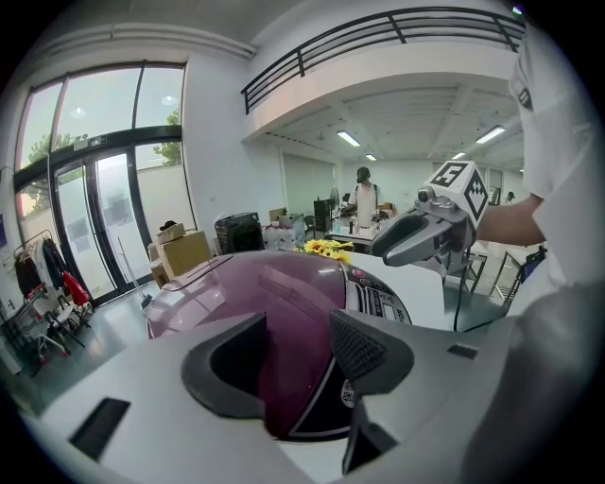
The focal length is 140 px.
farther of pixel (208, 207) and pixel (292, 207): pixel (292, 207)
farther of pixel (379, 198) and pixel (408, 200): pixel (408, 200)
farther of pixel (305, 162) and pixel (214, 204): pixel (305, 162)
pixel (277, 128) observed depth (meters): 2.7
